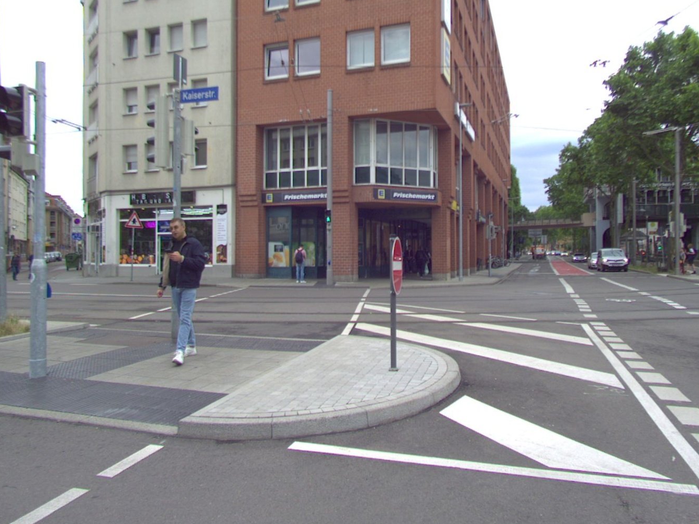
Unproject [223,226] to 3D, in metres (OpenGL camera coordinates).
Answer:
(-6.17, 1.69, -25.65)

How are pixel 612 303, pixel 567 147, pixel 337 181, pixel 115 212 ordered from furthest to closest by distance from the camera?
pixel 567 147
pixel 115 212
pixel 337 181
pixel 612 303

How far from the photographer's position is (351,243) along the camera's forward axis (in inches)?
930

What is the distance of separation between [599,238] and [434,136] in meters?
55.3

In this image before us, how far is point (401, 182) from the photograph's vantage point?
24.3m

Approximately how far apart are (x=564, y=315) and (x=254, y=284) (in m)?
14.8

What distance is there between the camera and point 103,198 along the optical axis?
2826 centimetres

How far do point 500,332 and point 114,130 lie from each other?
83.7ft

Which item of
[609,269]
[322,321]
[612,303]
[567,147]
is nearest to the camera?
[322,321]

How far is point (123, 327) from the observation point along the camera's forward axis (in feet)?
33.0

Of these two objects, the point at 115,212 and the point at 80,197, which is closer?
the point at 115,212

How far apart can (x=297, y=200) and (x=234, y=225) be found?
353cm

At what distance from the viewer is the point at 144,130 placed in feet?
89.2

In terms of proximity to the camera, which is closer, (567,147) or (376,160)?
(376,160)

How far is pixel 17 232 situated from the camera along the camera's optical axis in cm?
7631

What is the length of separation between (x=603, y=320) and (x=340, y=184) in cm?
1470

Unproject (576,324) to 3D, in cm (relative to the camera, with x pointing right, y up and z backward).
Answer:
(431, -115, -988)

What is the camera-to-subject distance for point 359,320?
35.6 feet

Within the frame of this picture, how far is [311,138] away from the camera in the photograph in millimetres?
27694

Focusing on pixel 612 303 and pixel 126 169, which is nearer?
pixel 612 303

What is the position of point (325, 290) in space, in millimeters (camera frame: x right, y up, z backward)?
(-922, -1102, -20722)

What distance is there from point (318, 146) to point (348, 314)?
17.9m

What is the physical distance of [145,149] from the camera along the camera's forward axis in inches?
1075
